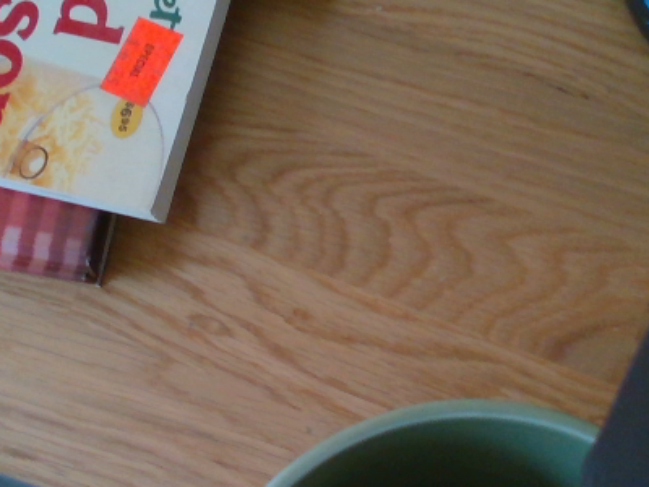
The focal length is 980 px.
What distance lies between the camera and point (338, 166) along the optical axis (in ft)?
1.24

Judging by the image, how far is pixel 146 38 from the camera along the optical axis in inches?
14.07

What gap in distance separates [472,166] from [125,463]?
16.9 cm

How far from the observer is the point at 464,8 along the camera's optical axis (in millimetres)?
391

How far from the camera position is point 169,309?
0.37 metres

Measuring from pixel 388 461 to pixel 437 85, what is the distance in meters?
0.18

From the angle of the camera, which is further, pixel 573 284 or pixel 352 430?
pixel 573 284

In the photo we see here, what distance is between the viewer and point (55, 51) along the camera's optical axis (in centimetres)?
35.8

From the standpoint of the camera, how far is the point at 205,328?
1.191ft

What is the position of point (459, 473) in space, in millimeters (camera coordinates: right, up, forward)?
(39, -66, 281)

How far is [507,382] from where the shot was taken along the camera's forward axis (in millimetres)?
352

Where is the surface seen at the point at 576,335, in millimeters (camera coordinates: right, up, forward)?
(91, -33, 355)

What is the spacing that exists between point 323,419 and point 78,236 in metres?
0.11

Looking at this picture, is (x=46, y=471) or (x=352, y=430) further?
(x=46, y=471)

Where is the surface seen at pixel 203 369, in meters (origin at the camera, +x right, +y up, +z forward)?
(-0.044, -0.046, 0.360)

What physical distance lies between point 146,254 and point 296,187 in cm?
6.2

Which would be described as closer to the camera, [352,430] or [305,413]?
[352,430]

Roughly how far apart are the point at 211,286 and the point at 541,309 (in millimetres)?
121

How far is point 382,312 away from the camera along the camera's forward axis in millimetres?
360

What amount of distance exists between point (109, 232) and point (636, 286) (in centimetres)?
19.5

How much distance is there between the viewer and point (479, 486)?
0.30 metres
